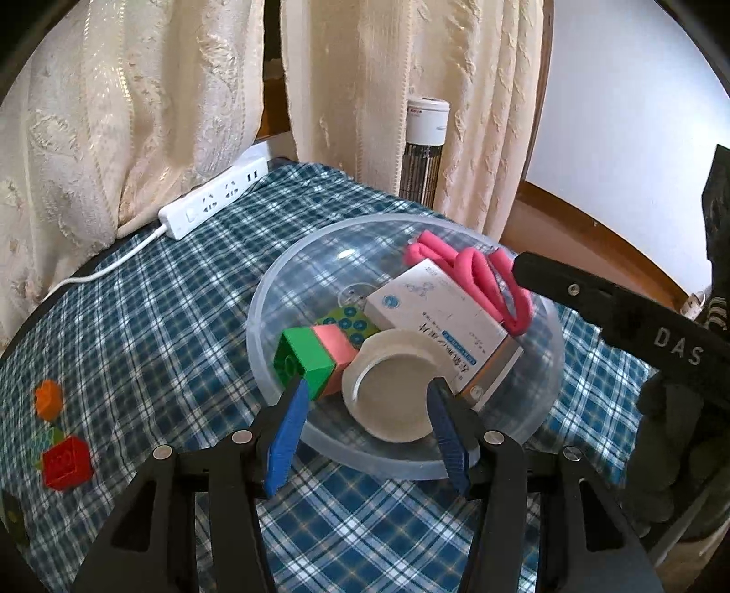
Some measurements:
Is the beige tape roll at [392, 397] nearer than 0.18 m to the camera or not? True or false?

True

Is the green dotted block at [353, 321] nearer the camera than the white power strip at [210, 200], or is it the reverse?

Going with the green dotted block.

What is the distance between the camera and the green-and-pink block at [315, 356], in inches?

Approximately 5.8 in.

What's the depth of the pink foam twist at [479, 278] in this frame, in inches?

Approximately 8.3 in.

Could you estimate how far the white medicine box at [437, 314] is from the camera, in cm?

18.0 cm.

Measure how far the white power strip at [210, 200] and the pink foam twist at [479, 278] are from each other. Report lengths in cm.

About 34.4 cm.

